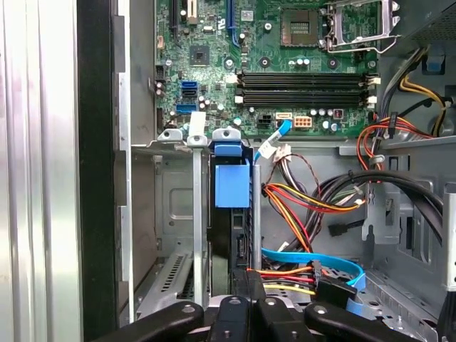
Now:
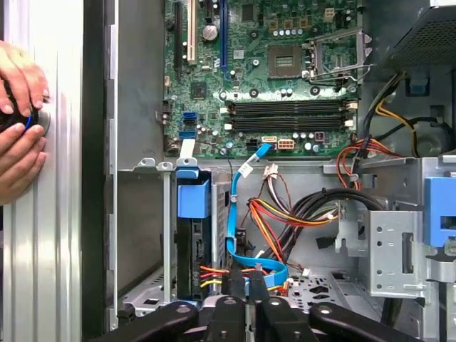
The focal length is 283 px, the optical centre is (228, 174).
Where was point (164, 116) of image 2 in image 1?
[159, 85]
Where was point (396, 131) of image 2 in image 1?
[411, 111]
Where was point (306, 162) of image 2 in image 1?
[319, 143]
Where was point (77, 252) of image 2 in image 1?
[41, 254]
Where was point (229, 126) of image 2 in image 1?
[240, 99]
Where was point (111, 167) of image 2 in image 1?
[122, 140]
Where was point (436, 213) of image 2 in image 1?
out of view
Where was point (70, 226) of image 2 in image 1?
[31, 222]
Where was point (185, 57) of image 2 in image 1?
[184, 13]
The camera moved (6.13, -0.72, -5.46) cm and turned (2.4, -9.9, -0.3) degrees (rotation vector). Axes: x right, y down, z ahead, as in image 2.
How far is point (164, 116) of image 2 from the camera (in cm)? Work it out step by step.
Same point in image 1: (159, 85)
Lens distortion: small
Without the rotation = (159, 85) rotated by (-2.4, 9.9, 0.3) degrees = (210, 100)
Shift in x = 210 − 164 = 46 px
Pixels from centre = 210 − 228 = -18 px
Depth = (focal length × move right − pixels from centre × move ahead) / shift = (283 × 6.13 − (-18) × (-5.46)) / 46 = (1734.79 − 98.28) / 46 = 1636.51 / 46 = 35.6 cm
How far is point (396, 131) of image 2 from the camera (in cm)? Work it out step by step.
Same point in image 1: (411, 111)
Lens distortion: small
Without the rotation = (411, 111) rotated by (-2.4, 9.9, 0.3) degrees = (488, 116)
Shift in x = 488 − 396 = 92 px
Pixels from centre = 488 − 228 = 260 px
Depth = (focal length × move right − pixels from centre × move ahead) / shift = (283 × 6.13 − 260 × (-5.46)) / 92 = (1734.79 − (-1419.6)) / 92 = 3154.39 / 92 = 34.3 cm
